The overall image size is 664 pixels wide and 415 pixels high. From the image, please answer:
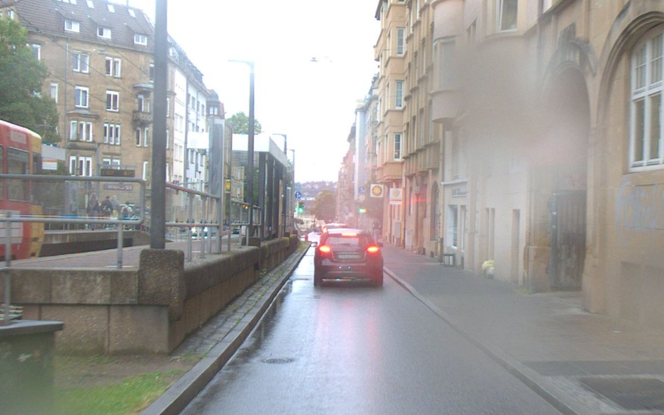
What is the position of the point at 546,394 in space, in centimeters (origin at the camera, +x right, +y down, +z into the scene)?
(192, 160, 796)

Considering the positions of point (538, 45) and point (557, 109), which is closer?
point (557, 109)

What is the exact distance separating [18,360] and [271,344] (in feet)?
19.2

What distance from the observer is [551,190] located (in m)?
19.6

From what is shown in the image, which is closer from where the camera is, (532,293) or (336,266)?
(532,293)

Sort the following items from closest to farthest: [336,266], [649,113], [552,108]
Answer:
[649,113] < [552,108] < [336,266]

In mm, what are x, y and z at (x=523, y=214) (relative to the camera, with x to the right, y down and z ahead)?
(4728, 150, 22062)

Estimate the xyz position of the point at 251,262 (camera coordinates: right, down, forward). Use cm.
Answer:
(-158, 103, 1806)

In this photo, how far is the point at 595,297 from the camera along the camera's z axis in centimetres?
1517

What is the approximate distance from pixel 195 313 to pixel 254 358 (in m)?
0.91

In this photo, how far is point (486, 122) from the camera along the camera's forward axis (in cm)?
2695

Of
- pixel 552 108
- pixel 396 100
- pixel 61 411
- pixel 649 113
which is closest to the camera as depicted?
pixel 61 411

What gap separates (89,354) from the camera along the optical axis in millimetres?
9674

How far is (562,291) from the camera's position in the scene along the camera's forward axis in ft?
64.5

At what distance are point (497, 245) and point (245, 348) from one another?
1456 cm

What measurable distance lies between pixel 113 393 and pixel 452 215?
28.5m

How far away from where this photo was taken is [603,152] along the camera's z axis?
597 inches

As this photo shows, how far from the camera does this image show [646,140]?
45.0 feet

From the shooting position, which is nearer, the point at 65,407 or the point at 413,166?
the point at 65,407

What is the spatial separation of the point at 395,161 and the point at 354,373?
4900 centimetres

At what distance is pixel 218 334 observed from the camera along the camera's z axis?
1209 cm

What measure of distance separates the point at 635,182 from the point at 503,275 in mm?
10687

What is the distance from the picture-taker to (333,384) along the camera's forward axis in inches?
359
